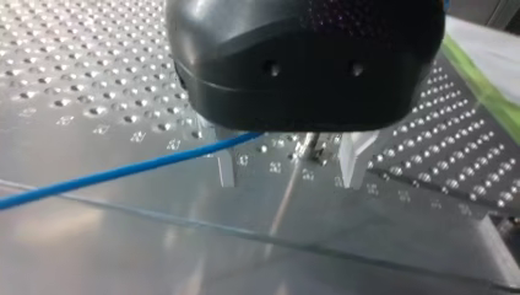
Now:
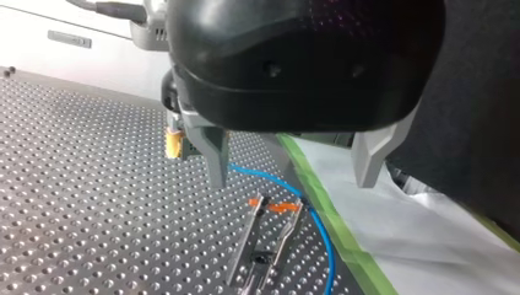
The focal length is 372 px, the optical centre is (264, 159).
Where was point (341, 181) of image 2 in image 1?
[483, 50]
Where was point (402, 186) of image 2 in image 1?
out of view
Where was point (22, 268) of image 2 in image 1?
[132, 36]
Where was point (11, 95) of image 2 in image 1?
out of view
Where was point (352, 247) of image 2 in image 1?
[493, 96]
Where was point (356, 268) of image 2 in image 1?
[496, 111]
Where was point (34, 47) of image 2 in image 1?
out of view
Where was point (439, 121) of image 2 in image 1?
out of view
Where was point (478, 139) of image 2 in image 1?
out of view
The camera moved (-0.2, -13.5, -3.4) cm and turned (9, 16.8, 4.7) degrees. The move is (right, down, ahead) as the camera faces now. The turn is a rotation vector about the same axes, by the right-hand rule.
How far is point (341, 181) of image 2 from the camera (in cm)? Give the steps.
Same point in image 1: (483, 50)
Lens distortion: small
With the camera's turn undone = (483, 50) rotated by (-9, -16.8, -4.7) degrees = (344, 109)
Parallax in y = 109 - 181 = -72 px
Pixels from centre = 109 - 159 = -50 px
Depth = (focal length × move down - pixels from centre × move ahead) / parallax = (372 × (-13.5) - (-50) × (-3.4)) / (-72) = (-5022 - 170) / (-72) = -5192 / (-72) = 72.1 cm
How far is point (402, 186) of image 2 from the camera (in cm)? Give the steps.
Same point in image 1: out of view, so can't triangulate
Estimated depth ≈ 89.4 cm
